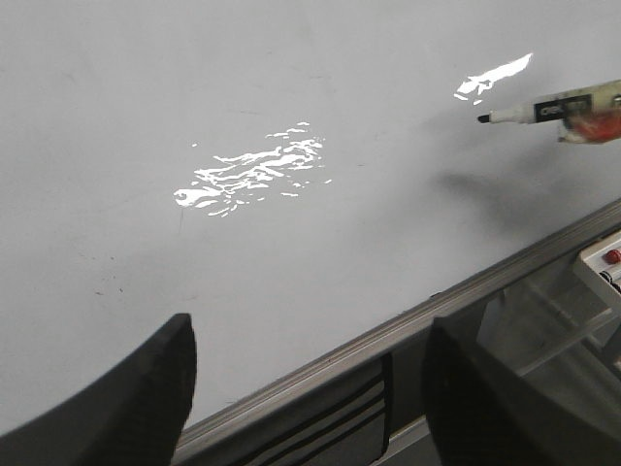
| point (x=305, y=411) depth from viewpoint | 43 cm |
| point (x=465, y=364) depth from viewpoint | 9 cm |
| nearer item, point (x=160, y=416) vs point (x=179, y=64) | point (x=160, y=416) |
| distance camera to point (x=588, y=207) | 40 cm |
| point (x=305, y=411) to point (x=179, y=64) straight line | 31 cm |
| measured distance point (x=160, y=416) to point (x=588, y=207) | 40 cm |
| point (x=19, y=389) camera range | 28 cm |
